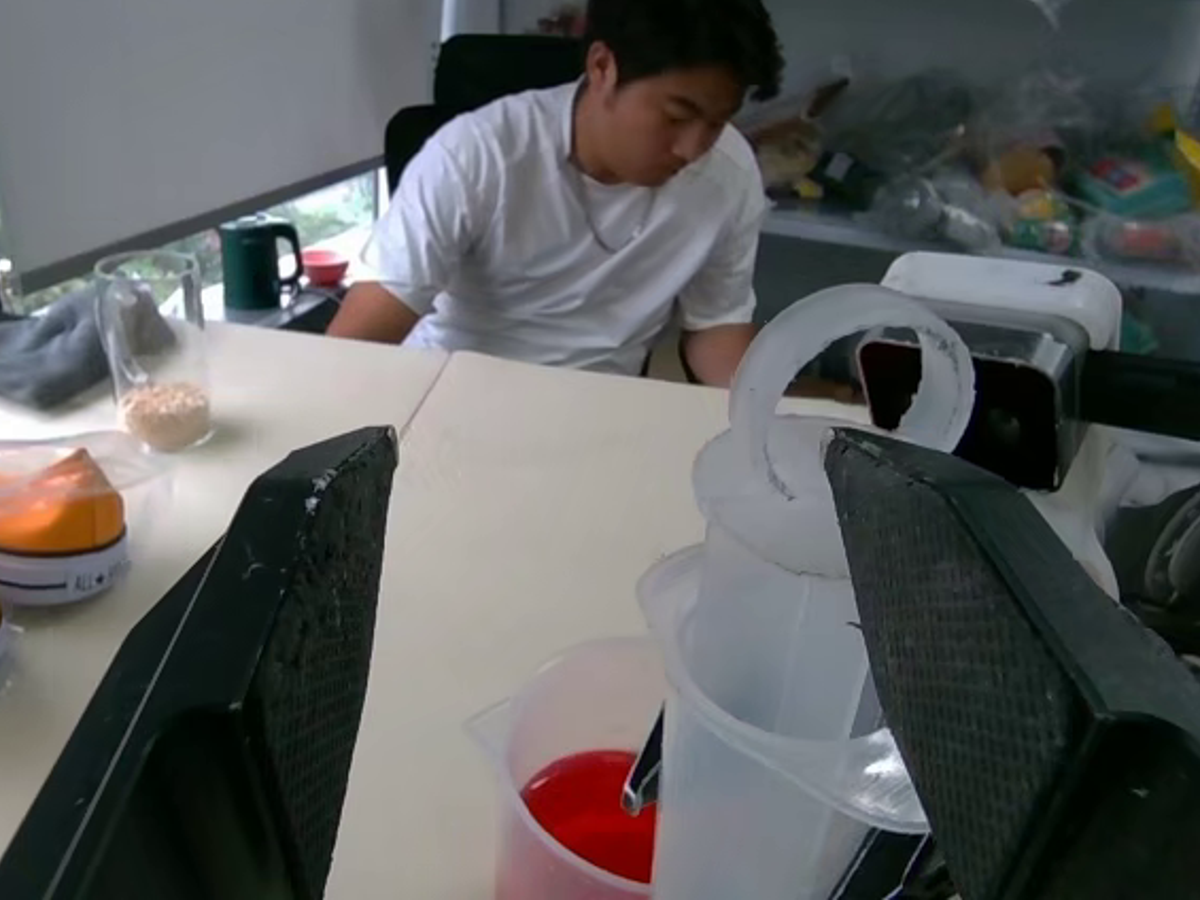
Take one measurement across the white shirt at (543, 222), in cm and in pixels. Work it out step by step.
Real size ~ 46.7 cm
Edges: (392, 202), (754, 251)
Size in pixels = sqrt((754 - 392)**2 + (251 - 202)**2) = 365 px
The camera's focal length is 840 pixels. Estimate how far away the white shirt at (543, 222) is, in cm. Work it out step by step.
Distance = focal length * real size / size in pixels = 840 * 46.7 / 365 = 107.5 cm
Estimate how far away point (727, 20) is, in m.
0.84
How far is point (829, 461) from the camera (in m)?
0.10
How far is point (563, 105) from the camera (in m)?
0.99
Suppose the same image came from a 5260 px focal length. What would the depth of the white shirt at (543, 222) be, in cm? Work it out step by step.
Distance = focal length * real size / size in pixels = 5260 * 46.7 / 365 = 673.0 cm
